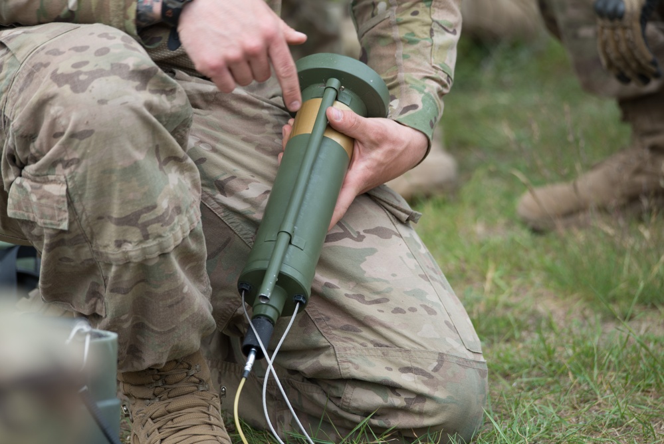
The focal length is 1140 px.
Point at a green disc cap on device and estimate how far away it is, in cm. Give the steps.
Pixel: (347, 78)
Opposite edges: (298, 60), (389, 98)
Apparent size = sqrt((389 - 298)^2 + (98 - 60)^2) = 99 px
Actual size ≈ 11.3 cm
Distance from the camera = focal length * actual size / apparent size = 1140 * 11.3 / 99 = 130.1 cm
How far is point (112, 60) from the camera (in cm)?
112.8
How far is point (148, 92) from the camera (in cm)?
113.7
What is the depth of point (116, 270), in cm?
112.7
